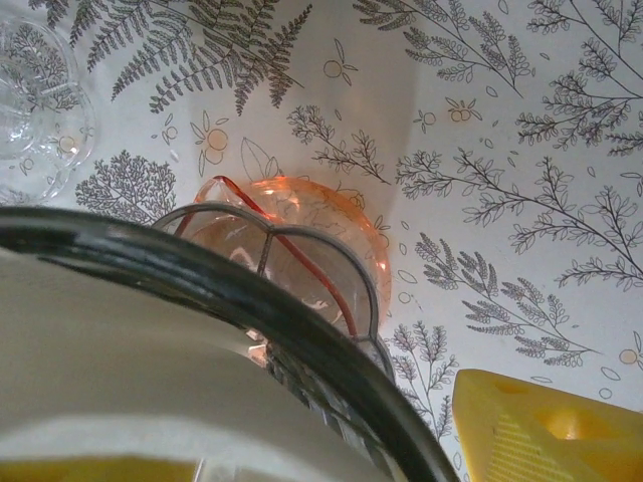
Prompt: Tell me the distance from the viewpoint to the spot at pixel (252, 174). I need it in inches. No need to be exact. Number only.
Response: 8

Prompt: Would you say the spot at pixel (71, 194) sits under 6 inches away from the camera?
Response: No

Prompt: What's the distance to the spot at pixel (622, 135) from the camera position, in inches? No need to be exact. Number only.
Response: 7

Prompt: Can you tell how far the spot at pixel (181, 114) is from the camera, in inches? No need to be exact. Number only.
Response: 8

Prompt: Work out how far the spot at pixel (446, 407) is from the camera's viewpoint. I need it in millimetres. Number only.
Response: 214

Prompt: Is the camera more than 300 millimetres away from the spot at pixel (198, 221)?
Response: No

